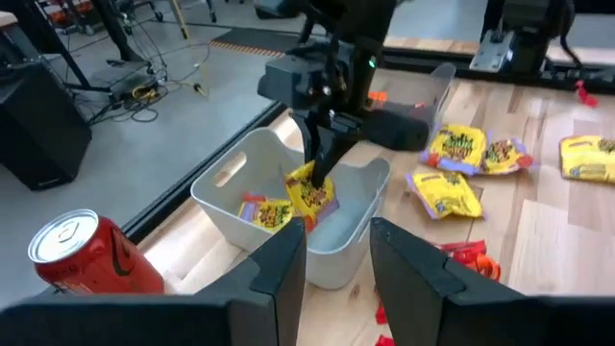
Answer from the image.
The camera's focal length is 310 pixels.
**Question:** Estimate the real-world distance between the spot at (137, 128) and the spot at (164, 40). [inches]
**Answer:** 79.4

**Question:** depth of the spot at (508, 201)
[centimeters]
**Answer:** 36.9

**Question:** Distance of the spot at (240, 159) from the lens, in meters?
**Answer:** 0.407

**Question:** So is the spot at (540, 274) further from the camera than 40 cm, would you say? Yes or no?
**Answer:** No

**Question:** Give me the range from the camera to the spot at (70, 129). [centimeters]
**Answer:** 214.4

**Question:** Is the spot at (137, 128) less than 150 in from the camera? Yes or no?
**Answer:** Yes

